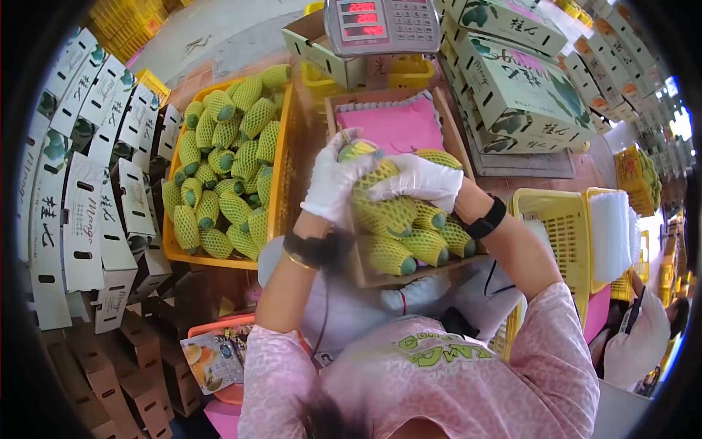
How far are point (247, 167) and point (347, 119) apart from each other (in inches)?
11.61

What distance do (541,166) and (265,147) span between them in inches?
38.81

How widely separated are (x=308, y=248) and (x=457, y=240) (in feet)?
0.991

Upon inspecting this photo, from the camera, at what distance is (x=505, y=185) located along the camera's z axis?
826mm

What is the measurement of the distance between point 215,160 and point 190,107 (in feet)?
0.766

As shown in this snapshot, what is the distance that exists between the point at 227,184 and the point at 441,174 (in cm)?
57.5

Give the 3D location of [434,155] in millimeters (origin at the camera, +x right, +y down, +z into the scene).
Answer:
(163, -143, 451)

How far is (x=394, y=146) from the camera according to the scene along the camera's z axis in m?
0.527

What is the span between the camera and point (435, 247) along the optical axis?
41.0 centimetres

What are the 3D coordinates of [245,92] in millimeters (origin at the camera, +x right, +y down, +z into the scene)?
(-309, -349, 479)

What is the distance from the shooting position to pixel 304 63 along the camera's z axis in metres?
0.551

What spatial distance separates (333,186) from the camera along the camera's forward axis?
9.57 inches

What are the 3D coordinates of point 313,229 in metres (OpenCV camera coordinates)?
(-0.054, 0.010, 0.264)

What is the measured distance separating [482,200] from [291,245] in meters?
0.246

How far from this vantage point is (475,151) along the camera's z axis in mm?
626

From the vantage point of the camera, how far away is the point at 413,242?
428 mm

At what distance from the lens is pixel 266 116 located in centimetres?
52.5

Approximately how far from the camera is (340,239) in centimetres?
30.4
